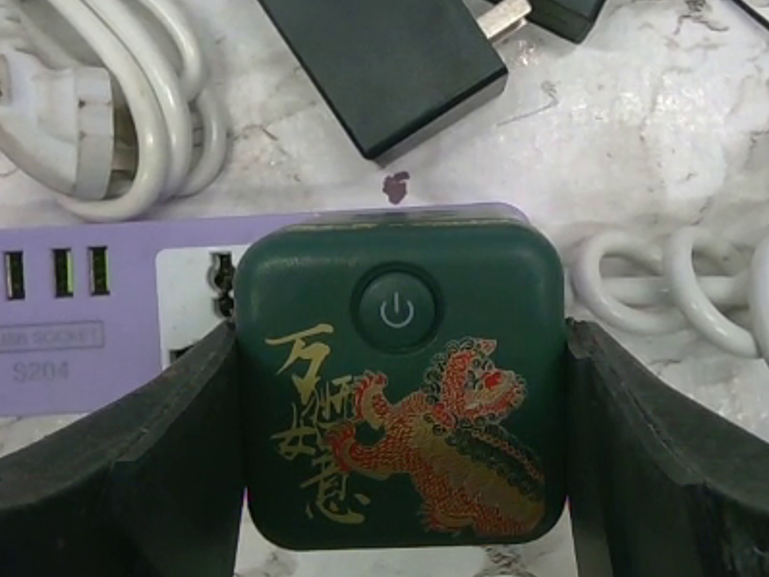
A person faces the camera. To push the purple power strip at <47, 354> toward the dark green cube adapter at <402, 336>, which way should they slide it, their left or right?
Left.
If a tape measure were stretched from the purple power strip at <47, 354> to the dark green cube adapter at <402, 336>, which way would it unroll in the image, right or left?
Right.
